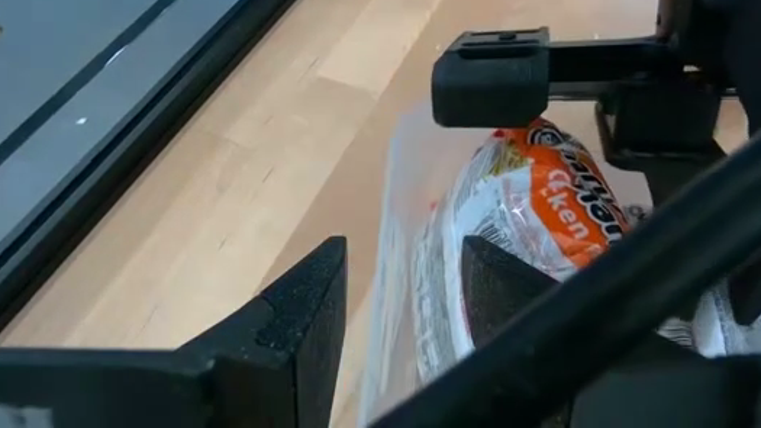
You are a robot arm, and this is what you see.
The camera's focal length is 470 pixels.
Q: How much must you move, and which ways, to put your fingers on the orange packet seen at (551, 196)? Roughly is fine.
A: Relative to the jaws and in their own frame, the orange packet seen at (551, 196) is 4cm to the right, 0cm up and 3cm forward.
